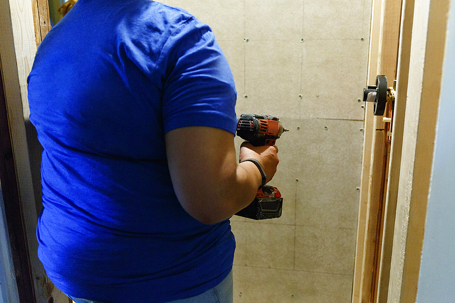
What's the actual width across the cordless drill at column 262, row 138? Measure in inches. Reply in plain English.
4.8 in, roughly.
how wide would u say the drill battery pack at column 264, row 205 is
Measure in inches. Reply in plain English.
It measures about 3.0 in.
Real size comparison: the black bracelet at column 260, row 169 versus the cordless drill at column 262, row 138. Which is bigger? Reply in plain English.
The cordless drill wins.
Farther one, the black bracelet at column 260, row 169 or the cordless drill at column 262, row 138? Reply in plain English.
Probably the cordless drill.
